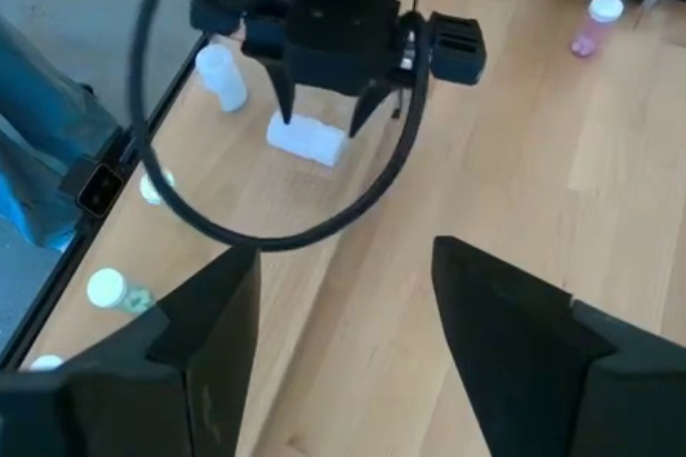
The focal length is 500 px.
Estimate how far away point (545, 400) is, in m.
0.068
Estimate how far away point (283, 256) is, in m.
0.406
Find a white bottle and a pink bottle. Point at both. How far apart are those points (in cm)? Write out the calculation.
White bottle: at (220, 74), depth ≈ 42.1 cm
Pink bottle: at (606, 5), depth ≈ 44.4 cm
Difference across the image ≈ 34.8 cm
Depth difference = 44.4 - 42.1 = 2.3 cm
Straight-line distance = √(difference across the image² + depth difference²) = √(34.8² + 2.3²) = 34.9 cm
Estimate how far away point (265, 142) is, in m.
0.451
